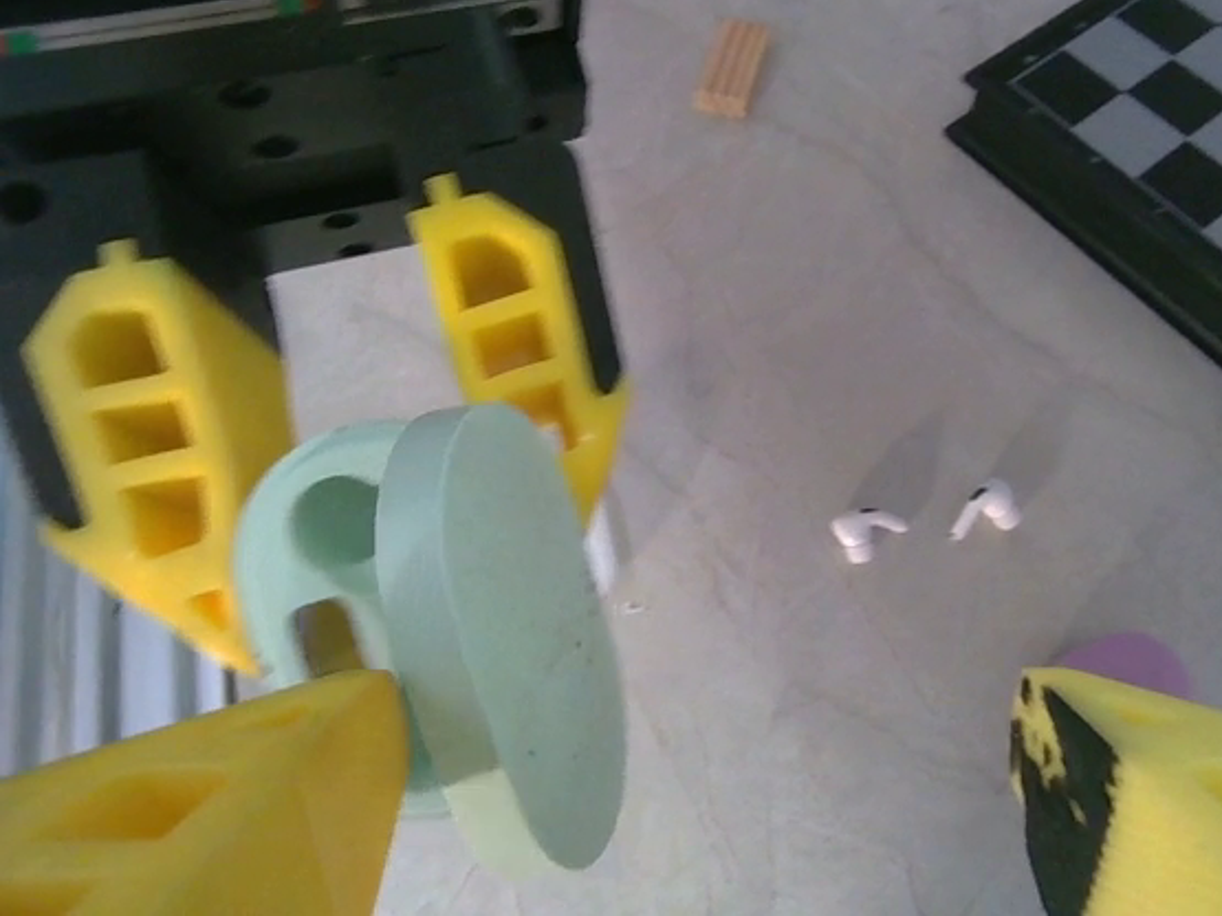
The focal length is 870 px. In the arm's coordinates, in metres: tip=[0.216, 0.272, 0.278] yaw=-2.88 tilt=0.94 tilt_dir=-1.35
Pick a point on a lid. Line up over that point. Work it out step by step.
Lid: pixel (496, 655)
Where the gripper would land: (675, 805)
Offset right in the image ≈ -0.022 m
Offset up in the image ≈ 0.006 m
Image right, in the arm's axes = (cos(yaw), sin(yaw)) = (cos(-2.88), sin(-2.88)) = (-0.966, -0.259)
Image up, in the arm's axes = (-sin(yaw), cos(yaw)) = (0.259, -0.966)
Move = offset right * image right + offset up * image up = -0.022 * (-0.966, -0.259) + 0.006 * (0.259, -0.966) = (0.023, 0.000) m
Goal = tip + move = (0.216, 0.272) + (0.023, 0.000) = (0.239, 0.272) m
Length of the move = sqrt(0.023^2 + 0.000^2) = 0.023 m
Already lined up (within 0.02 m)? 0.023 >= 0.02, so no
